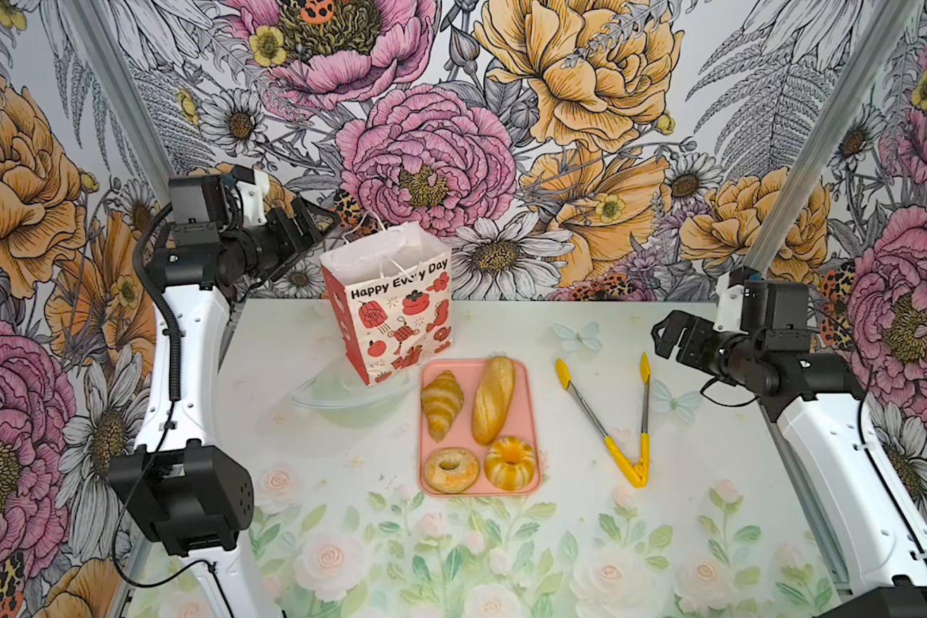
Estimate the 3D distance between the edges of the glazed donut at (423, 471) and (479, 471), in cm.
9.7
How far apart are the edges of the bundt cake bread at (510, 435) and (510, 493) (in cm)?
10.0
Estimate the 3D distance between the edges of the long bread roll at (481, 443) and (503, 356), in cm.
19.0
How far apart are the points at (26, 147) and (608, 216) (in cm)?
96.1
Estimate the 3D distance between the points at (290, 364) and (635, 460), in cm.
71.7
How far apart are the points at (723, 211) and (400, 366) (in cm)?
73.1
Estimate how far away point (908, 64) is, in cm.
79.9
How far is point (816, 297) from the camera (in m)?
1.002
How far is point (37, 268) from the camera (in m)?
0.716
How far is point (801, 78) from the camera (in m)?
0.899
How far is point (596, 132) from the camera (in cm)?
96.2
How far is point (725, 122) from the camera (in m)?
0.952
